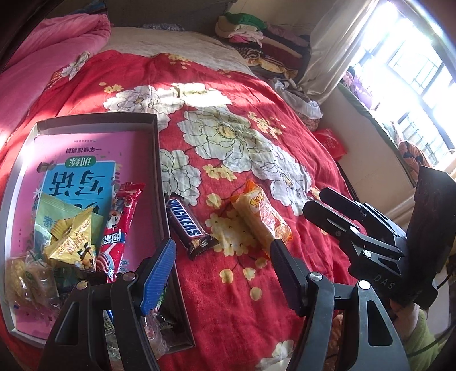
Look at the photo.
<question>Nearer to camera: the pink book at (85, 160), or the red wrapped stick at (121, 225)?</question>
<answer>the red wrapped stick</answer>
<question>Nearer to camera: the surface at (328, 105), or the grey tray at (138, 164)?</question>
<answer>the grey tray at (138, 164)</answer>
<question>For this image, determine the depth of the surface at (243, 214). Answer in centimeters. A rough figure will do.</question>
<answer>22 centimeters</answer>
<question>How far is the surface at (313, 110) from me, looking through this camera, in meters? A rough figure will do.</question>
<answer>1.15 meters</answer>
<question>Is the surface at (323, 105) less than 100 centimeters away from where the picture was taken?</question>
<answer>no</answer>
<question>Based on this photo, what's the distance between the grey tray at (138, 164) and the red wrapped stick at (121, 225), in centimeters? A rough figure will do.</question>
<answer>10 centimeters</answer>
